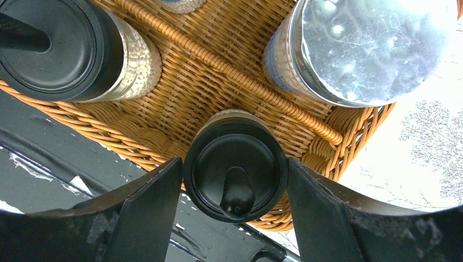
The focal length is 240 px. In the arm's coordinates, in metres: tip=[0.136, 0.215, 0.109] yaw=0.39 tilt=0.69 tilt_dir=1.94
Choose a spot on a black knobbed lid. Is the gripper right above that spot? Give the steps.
Black knobbed lid: at (235, 168)
Where the gripper would land: (232, 162)
Error right in the image ≈ 0.002 m
Error up in the image ≈ 0.004 m
Image right, in the arm's axes = (cos(yaw), sin(yaw)) = (cos(0.39), sin(0.39)) = (0.925, 0.380)
Image up, in the arm's axes = (-sin(yaw), cos(yaw)) = (-0.380, 0.925)
Move = error right × image right + error up × image up = 0.002 × (0.925, 0.380) + 0.004 × (-0.380, 0.925) = (0.000, 0.004) m
Goal = tip + move = (0.136, 0.215) + (0.000, 0.004) = (0.136, 0.219) m
Length of the move = √(0.000² + 0.004²) = 0.004 m
Lined up (within 0.02 m)? 0.004 < 0.02, so yes
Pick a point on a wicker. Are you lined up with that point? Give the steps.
Wicker: at (211, 41)
Where the gripper would land: (232, 162)
Error right in the image ≈ -0.020 m
Error up in the image ≈ 0.091 m
Image right, in the arm's axes = (cos(yaw), sin(yaw)) = (cos(0.39), sin(0.39)) = (0.925, 0.380)
Image up, in the arm's axes = (-sin(yaw), cos(yaw)) = (-0.380, 0.925)
Move = error right × image right + error up × image up = -0.020 × (0.925, 0.380) + 0.091 × (-0.380, 0.925) = (-0.053, 0.077) m
Goal = tip + move = (0.136, 0.215) + (-0.053, 0.077) = (0.083, 0.292) m
Length of the move = √((-0.053)² + 0.077²) = 0.093 m
Lined up (within 0.02 m)? 0.093 ≥ 0.02, so no
